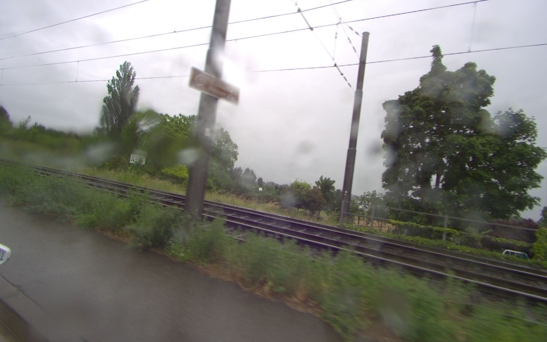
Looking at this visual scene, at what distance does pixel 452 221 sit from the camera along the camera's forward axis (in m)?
12.0

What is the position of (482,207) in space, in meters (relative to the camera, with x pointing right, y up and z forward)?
(9.13, -1.22, 12.35)

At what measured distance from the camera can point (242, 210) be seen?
13.3 meters

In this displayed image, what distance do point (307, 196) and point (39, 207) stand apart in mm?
29149

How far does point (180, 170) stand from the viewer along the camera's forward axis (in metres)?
31.7

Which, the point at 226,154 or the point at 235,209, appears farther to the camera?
the point at 226,154

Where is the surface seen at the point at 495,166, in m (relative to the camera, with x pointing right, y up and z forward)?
(8.92, 0.47, 11.34)

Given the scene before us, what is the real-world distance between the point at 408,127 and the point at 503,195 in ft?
15.4

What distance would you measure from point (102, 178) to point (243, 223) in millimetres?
14322

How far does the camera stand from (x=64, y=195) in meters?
6.55

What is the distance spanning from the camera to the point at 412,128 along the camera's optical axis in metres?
14.3

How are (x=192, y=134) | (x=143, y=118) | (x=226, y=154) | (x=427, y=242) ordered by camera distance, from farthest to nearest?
(x=226, y=154)
(x=192, y=134)
(x=143, y=118)
(x=427, y=242)

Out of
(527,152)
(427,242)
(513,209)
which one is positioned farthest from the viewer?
(513,209)

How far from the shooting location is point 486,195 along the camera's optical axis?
13184 millimetres

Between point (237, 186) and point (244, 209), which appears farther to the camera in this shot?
point (237, 186)

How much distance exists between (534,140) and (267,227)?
11.4m

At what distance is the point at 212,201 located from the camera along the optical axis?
15927 mm

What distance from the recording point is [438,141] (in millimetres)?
12626

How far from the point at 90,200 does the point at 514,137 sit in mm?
14540

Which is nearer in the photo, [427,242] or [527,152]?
[427,242]

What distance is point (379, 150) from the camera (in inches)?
515

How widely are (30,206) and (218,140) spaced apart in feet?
200

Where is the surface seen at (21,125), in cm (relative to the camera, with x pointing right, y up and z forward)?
(-4759, 953, 5278)
